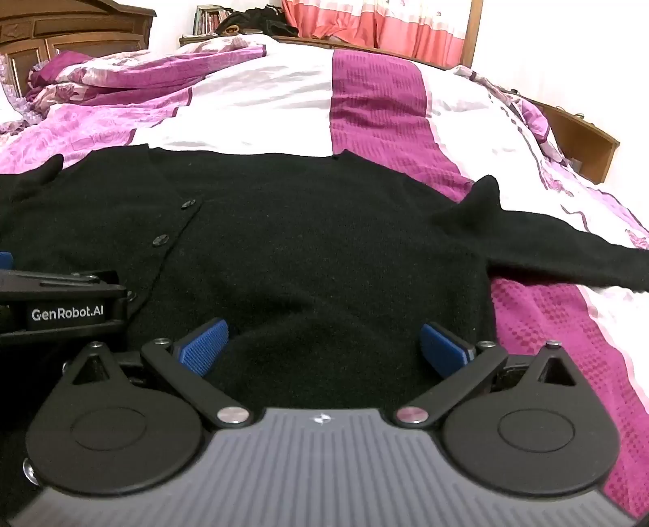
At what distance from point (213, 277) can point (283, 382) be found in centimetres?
7.7

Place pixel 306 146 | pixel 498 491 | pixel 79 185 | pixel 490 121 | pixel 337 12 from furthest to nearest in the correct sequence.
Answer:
pixel 337 12 > pixel 490 121 > pixel 306 146 > pixel 79 185 > pixel 498 491

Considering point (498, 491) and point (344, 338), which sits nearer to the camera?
point (498, 491)

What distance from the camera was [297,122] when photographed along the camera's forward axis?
46.0cm

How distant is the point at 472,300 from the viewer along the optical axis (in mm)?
165

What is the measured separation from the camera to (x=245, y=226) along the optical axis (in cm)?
21.0

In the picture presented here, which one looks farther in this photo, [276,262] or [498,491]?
[276,262]

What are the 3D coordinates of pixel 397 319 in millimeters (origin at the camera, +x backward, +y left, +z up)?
(-158, -38, -33)

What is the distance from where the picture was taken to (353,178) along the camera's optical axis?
320mm

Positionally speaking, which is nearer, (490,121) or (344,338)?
(344,338)

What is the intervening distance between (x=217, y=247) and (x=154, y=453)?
156 mm

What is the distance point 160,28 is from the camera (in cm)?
147.2

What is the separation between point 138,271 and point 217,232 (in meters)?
0.06

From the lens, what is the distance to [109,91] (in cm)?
57.2

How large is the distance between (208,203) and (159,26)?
2287 mm

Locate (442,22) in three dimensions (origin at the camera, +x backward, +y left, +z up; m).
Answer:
(-1.886, -0.998, 2.014)

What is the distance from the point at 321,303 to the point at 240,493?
4.56 inches

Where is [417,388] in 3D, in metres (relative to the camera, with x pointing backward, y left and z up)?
(-0.124, -0.042, -0.060)

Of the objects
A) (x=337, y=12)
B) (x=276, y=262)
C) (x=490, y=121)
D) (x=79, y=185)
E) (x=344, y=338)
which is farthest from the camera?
(x=337, y=12)

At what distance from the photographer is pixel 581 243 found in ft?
0.88

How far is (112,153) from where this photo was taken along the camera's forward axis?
30.0 centimetres

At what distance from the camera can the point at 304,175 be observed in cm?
30.5

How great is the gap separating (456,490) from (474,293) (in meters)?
0.15
